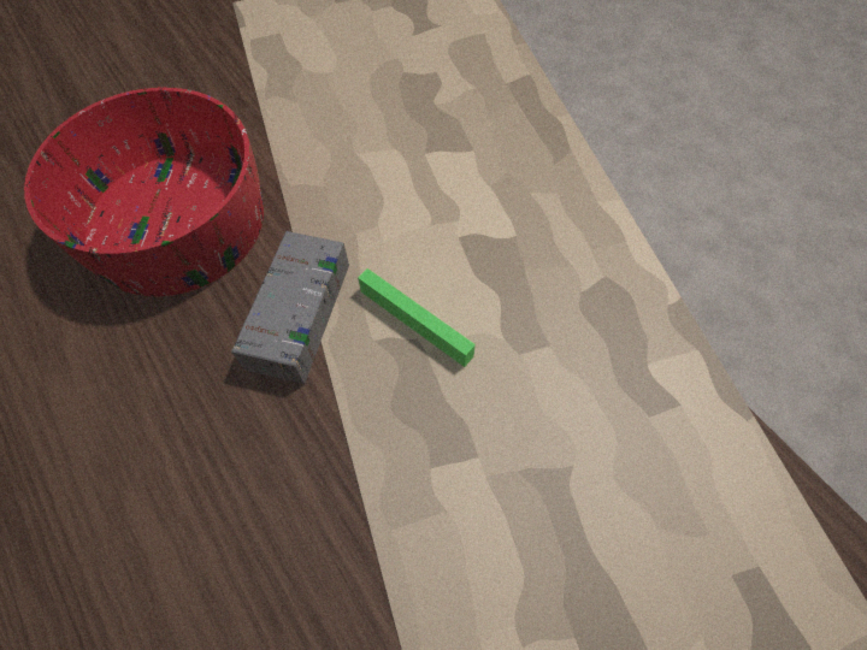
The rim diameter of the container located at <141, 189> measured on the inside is 5 in.
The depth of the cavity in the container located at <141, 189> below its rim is 2 in.
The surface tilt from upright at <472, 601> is 90°.
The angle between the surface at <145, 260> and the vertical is 3°.
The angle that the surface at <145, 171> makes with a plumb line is 89°.
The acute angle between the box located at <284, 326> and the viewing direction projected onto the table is 15°.
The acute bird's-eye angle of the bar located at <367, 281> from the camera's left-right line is 39°.
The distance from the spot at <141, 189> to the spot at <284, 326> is 7 in.
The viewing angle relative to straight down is 28°.
